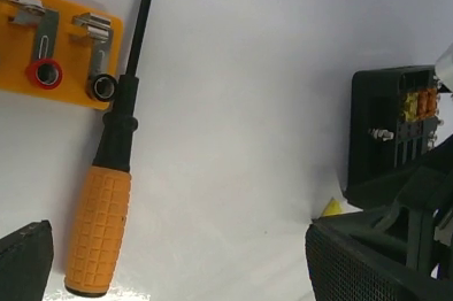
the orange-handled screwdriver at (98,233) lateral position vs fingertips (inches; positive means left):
1.1
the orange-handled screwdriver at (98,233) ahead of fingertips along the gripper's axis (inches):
0.8
